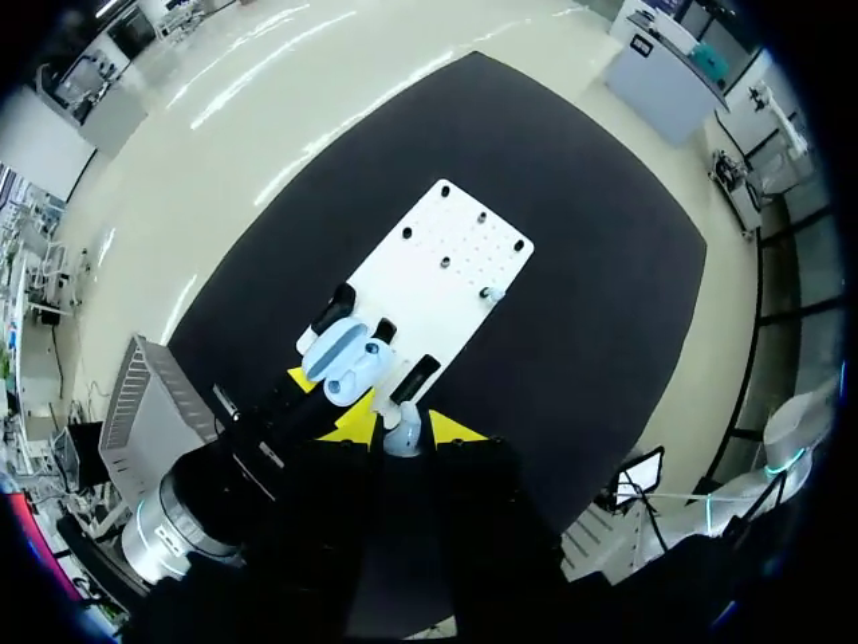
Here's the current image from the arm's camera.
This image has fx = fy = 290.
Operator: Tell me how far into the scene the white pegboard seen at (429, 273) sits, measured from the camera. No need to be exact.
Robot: From the lens, the white pegboard seen at (429, 273) is about 34 cm away.
